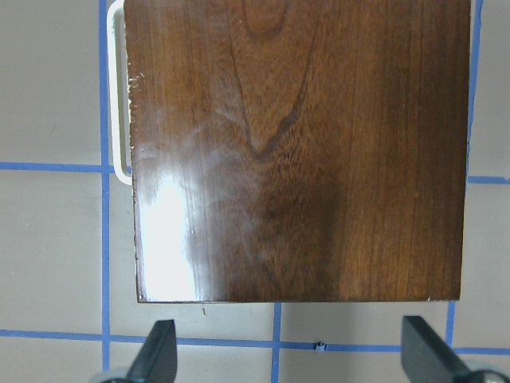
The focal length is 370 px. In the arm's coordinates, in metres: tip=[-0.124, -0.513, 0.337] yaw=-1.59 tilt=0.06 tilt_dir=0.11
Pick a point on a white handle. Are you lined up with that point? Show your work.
White handle: at (123, 175)
Where the gripper would land: (275, 256)
Offset right in the image ≈ -0.138 m
Offset up in the image ≈ 0.067 m
Image right, in the arm's axes = (cos(yaw), sin(yaw)) = (cos(-1.59), sin(-1.59)) = (-0.019, -1.000)
Image up, in the arm's axes = (-sin(yaw), cos(yaw)) = (1.000, -0.019)
Move = offset right × image right + offset up × image up = -0.138 × (-0.019, -1.000) + 0.067 × (1.000, -0.019) = (0.070, 0.137) m
Target = tip + move = (-0.124, -0.513) + (0.070, 0.137) = (-0.054, -0.376) m
Distance to move = √(0.070² + 0.137²) = 0.154 m
Lined up (within 0.02 m)? 0.154 ≥ 0.02, so no
